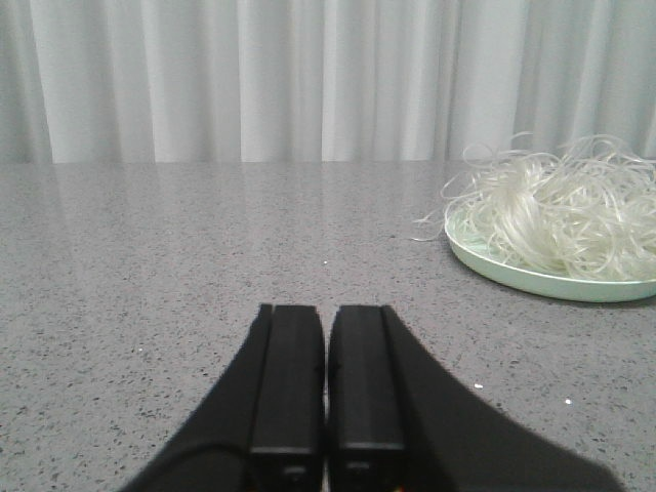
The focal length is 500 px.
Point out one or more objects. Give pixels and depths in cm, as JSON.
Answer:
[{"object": "vermicelli", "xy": [558, 220], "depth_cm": 36.2}]

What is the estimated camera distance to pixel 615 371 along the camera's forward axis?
0.909 ft

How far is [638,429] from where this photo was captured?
23.5cm

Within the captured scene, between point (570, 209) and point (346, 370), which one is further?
point (570, 209)

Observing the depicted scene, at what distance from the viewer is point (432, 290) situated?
1.210 ft

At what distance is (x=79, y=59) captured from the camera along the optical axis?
2.401 feet

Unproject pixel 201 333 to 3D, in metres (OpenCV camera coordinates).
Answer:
(-0.079, 0.069, 0.314)

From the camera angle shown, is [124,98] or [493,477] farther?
[124,98]

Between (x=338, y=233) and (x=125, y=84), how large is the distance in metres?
0.464

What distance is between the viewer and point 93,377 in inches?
10.72

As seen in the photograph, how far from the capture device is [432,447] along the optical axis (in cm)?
6.5

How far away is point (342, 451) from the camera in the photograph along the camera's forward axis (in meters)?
0.074

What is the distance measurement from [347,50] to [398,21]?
0.086 m

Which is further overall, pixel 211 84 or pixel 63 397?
pixel 211 84

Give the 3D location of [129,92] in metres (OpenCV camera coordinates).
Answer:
(-0.297, -0.195, 0.754)

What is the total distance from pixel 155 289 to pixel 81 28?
52.7 cm

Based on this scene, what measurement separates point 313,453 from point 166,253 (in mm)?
388

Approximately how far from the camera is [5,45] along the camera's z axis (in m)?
0.730
